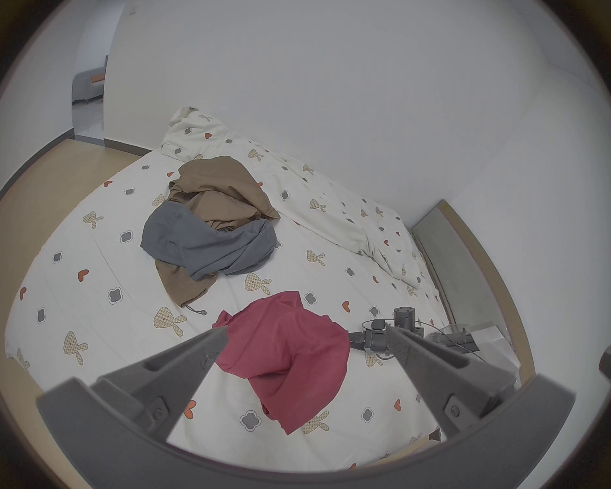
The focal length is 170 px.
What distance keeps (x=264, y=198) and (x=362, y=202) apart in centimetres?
76.2

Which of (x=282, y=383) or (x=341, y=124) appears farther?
(x=341, y=124)

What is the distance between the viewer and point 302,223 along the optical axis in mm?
759

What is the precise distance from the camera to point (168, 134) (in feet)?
2.07

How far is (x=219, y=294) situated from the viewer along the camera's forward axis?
0.41 m

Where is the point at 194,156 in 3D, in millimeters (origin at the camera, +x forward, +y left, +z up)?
(652, 523, 418)

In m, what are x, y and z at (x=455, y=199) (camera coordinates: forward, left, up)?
(1.189, -1.359, 0.417)

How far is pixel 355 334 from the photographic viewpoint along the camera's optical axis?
1.401ft

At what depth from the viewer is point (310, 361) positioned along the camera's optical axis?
299 mm

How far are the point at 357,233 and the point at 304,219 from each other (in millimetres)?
262

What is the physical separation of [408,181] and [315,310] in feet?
3.87

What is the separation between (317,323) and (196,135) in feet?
3.26

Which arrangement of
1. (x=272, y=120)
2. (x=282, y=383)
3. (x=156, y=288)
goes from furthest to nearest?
(x=272, y=120), (x=156, y=288), (x=282, y=383)

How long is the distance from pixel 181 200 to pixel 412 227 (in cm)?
173.5

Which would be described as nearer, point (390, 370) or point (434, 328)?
point (390, 370)

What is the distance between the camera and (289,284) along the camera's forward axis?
53.4cm

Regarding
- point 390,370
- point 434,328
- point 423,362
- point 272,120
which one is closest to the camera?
point 423,362

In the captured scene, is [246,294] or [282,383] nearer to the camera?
[282,383]

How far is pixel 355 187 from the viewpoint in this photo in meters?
1.18

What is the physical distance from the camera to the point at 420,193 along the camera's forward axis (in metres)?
1.18

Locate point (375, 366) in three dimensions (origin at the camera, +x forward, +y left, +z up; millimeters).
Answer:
(466, -238, -410)

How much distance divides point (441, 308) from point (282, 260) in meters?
1.09

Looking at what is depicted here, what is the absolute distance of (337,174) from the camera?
1.11m
